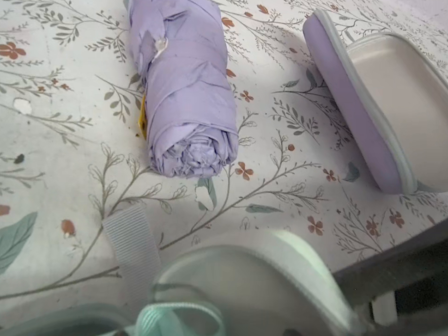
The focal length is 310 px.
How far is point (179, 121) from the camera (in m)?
0.155
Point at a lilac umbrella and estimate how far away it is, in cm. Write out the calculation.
Pixel: (178, 43)
Edge pixels: (137, 71), (227, 56)
Size in pixels = sqrt((227 - 137)**2 + (71 - 56)**2) = 91 px
True size ~ 5.6 cm
Depth = focal length * true size / size in pixels = 310 * 5.6 / 91 = 19.1 cm
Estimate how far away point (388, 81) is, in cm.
35.2
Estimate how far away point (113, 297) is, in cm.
14.0
